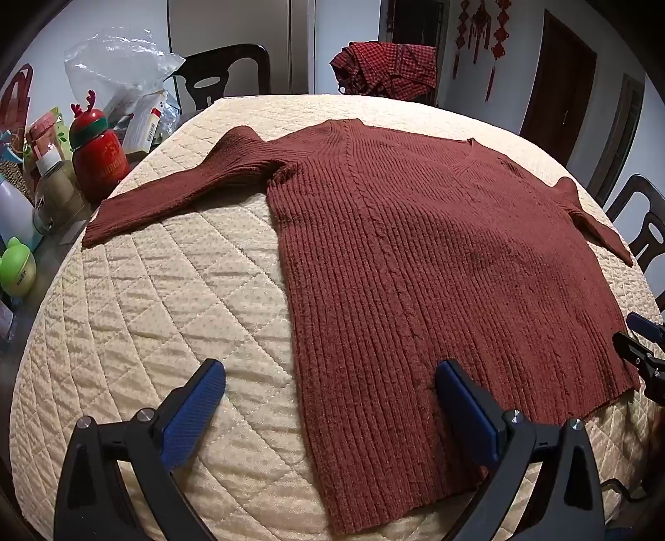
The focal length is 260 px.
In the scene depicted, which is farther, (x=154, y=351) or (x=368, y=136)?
(x=368, y=136)

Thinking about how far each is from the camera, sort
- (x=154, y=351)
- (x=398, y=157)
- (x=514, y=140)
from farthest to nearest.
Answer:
(x=514, y=140)
(x=398, y=157)
(x=154, y=351)

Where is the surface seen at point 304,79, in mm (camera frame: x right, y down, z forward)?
(-105, -931, 877)

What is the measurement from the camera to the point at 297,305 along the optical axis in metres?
0.124

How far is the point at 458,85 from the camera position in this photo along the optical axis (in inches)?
73.61

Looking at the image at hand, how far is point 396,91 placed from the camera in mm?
994

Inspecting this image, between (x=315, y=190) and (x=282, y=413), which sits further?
(x=315, y=190)

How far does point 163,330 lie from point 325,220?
11.7 cm

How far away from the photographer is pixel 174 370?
10.3cm

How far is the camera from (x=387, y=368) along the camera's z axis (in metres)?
0.104

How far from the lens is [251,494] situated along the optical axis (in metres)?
0.073

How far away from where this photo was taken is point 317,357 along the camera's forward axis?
10.8 cm

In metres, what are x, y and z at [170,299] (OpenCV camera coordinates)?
(-0.091, 0.008, 0.128)

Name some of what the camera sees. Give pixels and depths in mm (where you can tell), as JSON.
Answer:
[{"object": "red checked garment", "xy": [386, 67]}, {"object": "red reindeer bottle", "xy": [97, 153]}, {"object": "cream quilted cover", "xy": [166, 312], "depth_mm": 123}, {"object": "rust-brown ribbed sweater", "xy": [415, 249], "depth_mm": 146}, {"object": "plastic bag", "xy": [121, 62]}]

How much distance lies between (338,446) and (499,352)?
0.090 m

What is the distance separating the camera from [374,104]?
417 millimetres

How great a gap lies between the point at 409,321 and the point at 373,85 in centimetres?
131.4

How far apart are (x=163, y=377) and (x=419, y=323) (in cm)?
12.8
